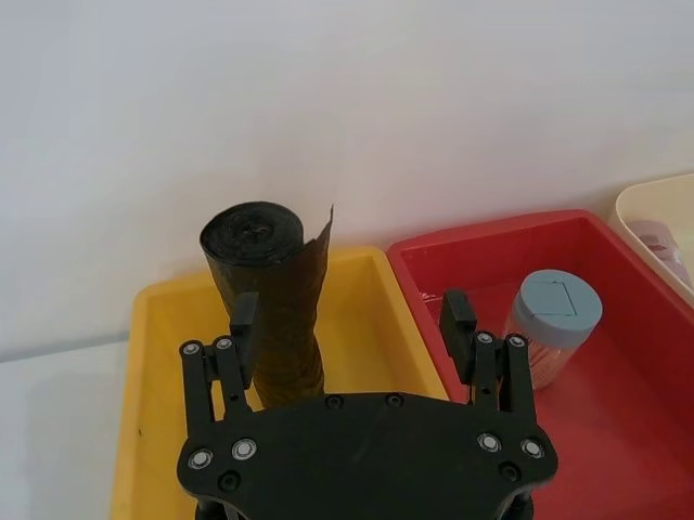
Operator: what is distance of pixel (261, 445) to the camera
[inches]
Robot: It's 4.3 in away.
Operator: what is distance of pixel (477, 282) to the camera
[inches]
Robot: It's 16.7 in away.
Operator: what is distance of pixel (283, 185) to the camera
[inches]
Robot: It's 13.2 in away.
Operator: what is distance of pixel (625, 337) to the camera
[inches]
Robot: It's 14.9 in away.
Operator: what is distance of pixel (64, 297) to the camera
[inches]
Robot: It's 14.0 in away.
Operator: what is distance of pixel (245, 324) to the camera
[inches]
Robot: It's 6.3 in away.
